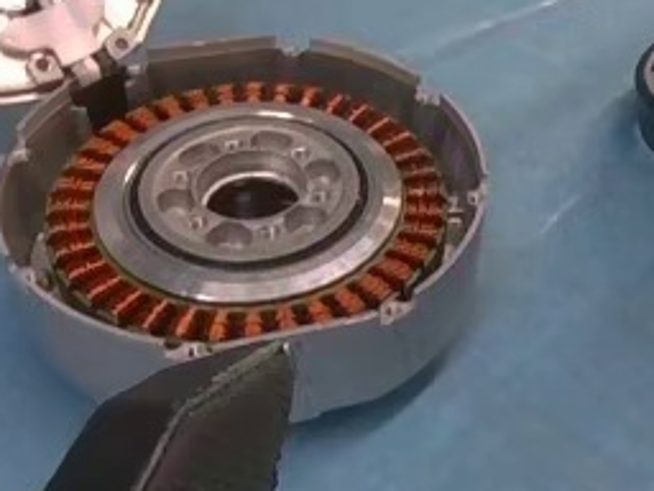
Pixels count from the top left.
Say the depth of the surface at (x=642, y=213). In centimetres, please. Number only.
24.1
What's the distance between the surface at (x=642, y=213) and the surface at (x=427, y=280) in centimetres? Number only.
8.6
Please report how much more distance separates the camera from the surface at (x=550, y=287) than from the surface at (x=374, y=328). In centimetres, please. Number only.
4.6
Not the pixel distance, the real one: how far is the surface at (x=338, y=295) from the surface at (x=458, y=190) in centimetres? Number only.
4.4
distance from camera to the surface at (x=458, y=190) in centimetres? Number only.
21.4
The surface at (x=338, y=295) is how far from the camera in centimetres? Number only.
18.5
